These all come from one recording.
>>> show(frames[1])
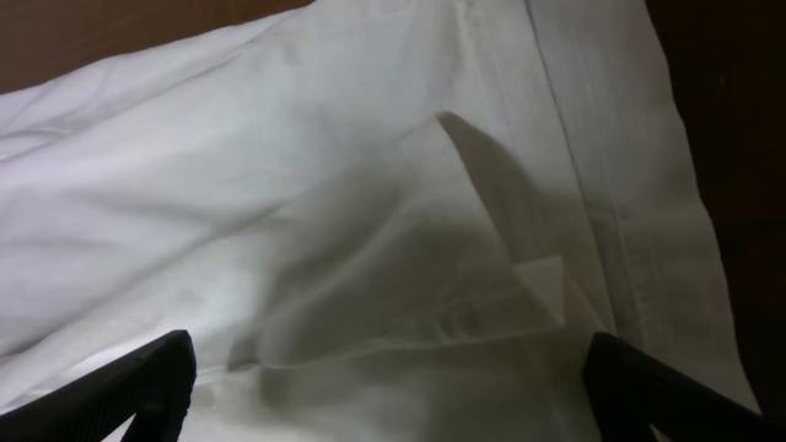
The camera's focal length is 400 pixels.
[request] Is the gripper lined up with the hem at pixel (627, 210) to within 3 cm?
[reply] Nope.
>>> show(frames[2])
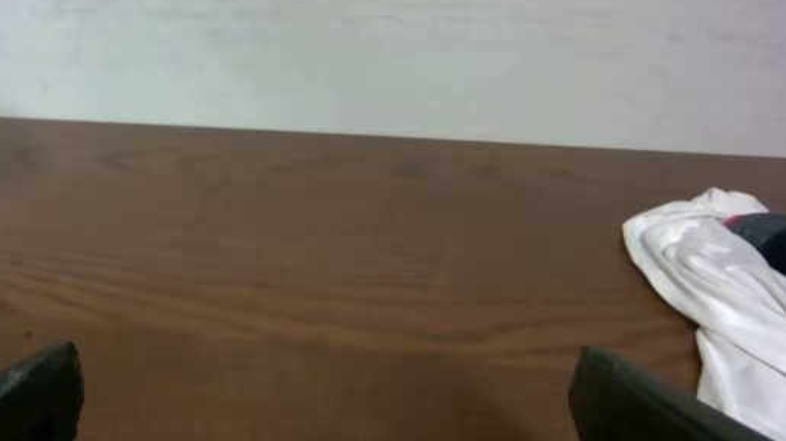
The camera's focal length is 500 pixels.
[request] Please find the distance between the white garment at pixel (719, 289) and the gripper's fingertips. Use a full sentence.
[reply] The gap from the gripper tips to the white garment at pixel (719, 289) is around 34.9 cm.
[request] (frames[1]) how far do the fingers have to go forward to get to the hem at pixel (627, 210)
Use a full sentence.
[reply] The forward distance from the fingertips along the approach axis to the hem at pixel (627, 210) is 2.2 cm.
